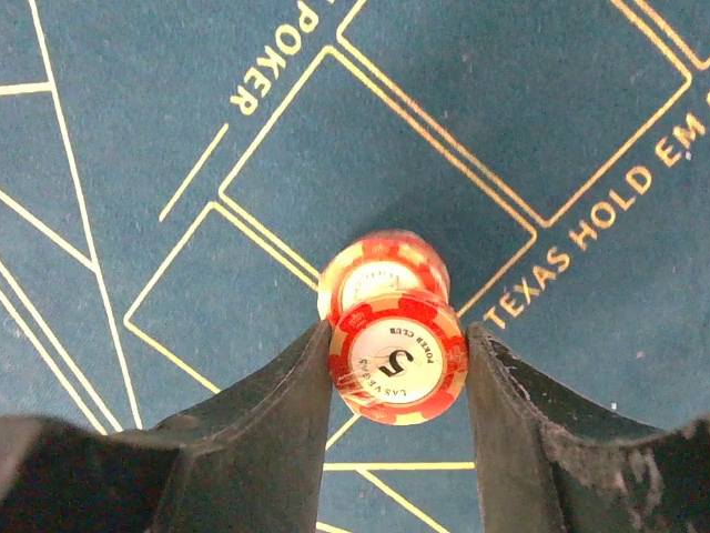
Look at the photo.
The depth of the point at (696, 81) is 13.1 cm.
The point at (169, 84) has a depth from the camera of 15.8 cm.
A straight line from the point at (98, 193) to the point at (519, 270) would be 14.5 cm long.
Judging by eye, the point at (519, 270) is 15.6 cm from the camera.
Out of the point at (647, 363) and the point at (580, 412), the one further from the camera is the point at (647, 363).
